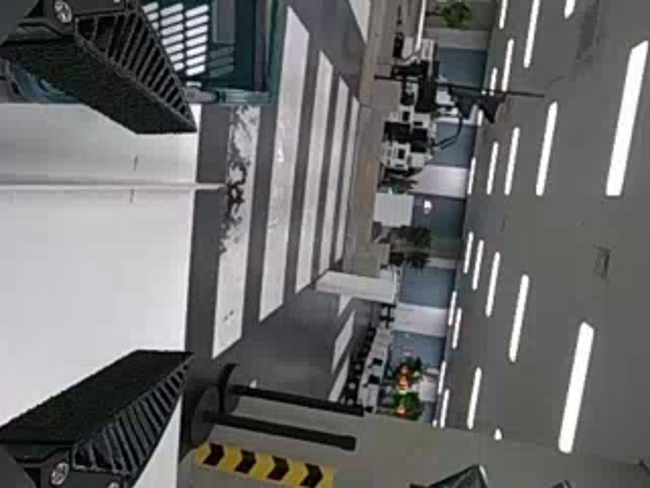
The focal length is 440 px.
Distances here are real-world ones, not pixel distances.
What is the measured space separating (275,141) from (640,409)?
3.050 m

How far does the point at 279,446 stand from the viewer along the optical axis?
259.0cm

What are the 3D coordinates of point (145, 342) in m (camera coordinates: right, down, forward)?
(-0.231, 0.127, 0.580)

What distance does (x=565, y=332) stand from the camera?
169.77 inches

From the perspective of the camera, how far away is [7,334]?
0.382 meters

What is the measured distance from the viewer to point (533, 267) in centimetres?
585.7

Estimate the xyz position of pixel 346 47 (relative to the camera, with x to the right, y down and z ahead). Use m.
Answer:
(0.242, -2.189, 4.877)

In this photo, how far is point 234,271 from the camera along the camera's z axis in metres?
2.728

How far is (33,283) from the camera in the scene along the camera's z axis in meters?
0.400

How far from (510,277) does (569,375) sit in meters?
3.112

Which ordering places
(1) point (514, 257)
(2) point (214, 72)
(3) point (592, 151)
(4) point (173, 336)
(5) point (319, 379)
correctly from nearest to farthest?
(2) point (214, 72), (4) point (173, 336), (3) point (592, 151), (5) point (319, 379), (1) point (514, 257)

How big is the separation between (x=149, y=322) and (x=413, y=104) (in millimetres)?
9080

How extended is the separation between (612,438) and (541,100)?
5.148m

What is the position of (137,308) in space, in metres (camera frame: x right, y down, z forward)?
(-0.230, 0.079, 0.553)

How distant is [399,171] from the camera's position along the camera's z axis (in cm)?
1003.6

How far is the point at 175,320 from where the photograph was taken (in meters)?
0.646

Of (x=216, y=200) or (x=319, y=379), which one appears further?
(x=319, y=379)

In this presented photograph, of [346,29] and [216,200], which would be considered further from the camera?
[346,29]

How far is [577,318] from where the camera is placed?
404.8cm

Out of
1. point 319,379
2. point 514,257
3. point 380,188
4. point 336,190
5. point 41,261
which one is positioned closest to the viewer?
point 41,261

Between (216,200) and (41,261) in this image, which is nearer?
(41,261)

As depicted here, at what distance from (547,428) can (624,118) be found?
311.8 centimetres

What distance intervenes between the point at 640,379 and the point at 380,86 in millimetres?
5022
